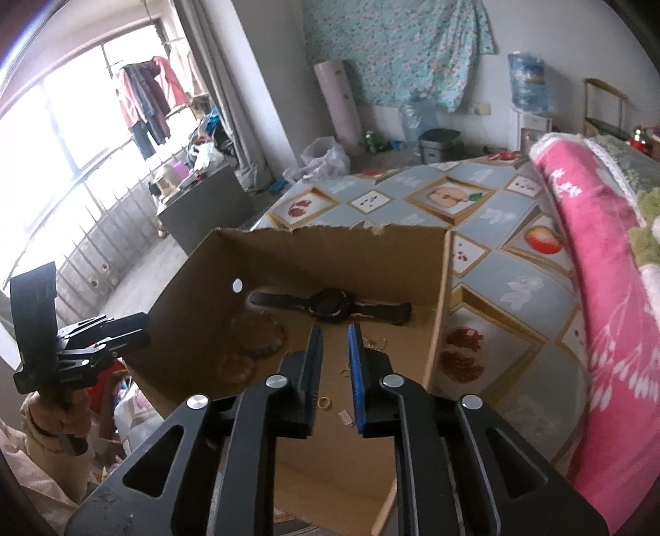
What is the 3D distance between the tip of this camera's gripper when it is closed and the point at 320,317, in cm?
16.7

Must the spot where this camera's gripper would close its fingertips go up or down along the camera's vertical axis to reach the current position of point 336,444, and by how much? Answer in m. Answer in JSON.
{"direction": "down", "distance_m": 0.127}

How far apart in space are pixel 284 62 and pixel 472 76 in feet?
4.004

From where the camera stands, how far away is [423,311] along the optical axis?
10.52 inches

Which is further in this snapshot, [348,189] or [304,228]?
[348,189]

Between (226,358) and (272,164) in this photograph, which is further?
(272,164)

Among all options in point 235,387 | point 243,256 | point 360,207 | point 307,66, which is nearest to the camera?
point 235,387

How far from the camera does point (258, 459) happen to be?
4.4cm

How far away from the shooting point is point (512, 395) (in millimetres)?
166

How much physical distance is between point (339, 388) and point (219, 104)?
1.706m

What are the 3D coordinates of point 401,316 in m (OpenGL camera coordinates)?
(0.069, -0.049, -0.265)

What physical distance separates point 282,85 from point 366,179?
1290 millimetres

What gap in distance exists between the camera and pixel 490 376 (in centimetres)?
19.0

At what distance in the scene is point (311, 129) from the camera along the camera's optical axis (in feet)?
5.140

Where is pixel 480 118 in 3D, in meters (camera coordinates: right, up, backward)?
(0.962, 1.023, -1.289)

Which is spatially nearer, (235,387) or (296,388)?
(296,388)

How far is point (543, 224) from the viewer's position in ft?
0.886

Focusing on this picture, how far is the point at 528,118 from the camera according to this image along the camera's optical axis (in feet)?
3.196

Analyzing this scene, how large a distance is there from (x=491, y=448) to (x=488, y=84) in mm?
1863

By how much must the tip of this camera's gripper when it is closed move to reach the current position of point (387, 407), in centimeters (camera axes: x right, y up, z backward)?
(1.4, -0.6, 5.9)

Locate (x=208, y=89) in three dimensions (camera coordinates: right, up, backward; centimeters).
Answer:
(-80.6, 113.0, -113.4)

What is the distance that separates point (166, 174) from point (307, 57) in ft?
4.148

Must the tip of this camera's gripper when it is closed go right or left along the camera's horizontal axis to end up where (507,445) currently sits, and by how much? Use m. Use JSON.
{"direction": "right", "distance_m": 0.044}

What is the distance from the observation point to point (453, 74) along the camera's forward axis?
1.140 metres

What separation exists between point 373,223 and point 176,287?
0.316m

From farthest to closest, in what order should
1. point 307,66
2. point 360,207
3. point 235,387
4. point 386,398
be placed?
1. point 307,66
2. point 360,207
3. point 235,387
4. point 386,398

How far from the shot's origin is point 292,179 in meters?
1.471
